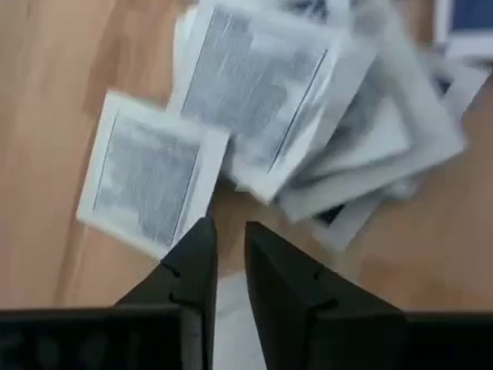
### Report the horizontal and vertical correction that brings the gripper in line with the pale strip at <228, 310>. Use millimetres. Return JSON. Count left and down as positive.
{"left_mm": 0, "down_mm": 26}

